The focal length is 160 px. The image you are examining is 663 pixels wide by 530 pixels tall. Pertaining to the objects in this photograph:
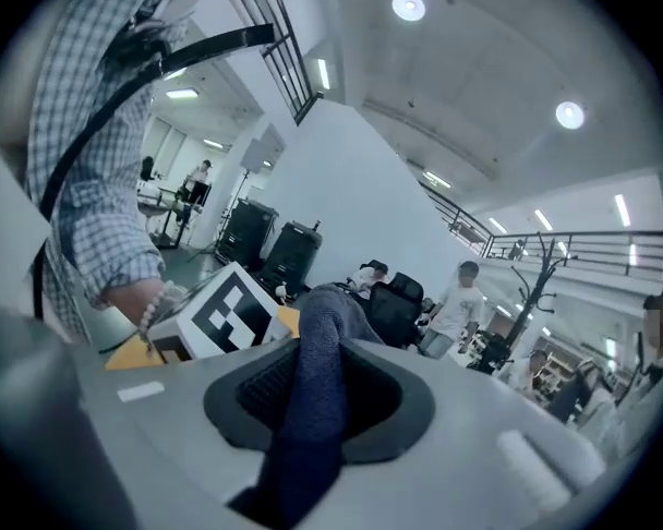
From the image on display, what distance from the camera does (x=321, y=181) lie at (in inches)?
97.85

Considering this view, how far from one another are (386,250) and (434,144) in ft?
14.27

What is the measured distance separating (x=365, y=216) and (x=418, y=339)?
6.523 feet

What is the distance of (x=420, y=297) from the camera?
1.20 meters

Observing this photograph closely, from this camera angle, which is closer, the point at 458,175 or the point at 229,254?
the point at 229,254

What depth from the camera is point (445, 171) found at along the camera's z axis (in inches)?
180.32

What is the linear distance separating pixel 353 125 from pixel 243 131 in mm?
1817

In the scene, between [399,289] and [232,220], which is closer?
[399,289]

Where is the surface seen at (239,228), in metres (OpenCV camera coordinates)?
(-1.309, -0.516, 2.115)

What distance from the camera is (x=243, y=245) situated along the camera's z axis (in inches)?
84.51

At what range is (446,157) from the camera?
13.250 ft

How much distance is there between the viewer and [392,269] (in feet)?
8.60

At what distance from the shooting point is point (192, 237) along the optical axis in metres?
2.06

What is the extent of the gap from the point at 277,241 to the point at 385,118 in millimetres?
5244

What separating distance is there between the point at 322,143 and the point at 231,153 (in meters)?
1.47

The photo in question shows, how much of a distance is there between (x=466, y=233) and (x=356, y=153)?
3.65 metres

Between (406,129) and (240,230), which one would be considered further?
(406,129)

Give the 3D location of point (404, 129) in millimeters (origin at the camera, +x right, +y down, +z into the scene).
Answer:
(2318, -4251, 4034)

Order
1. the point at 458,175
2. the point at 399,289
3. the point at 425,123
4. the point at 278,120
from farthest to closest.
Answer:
the point at 458,175 → the point at 425,123 → the point at 278,120 → the point at 399,289

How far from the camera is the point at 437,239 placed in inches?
99.43

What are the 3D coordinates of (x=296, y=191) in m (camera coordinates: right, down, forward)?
(-0.581, -1.214, 2.528)

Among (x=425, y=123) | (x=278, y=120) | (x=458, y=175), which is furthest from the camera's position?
(x=458, y=175)

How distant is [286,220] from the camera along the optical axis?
257.4cm
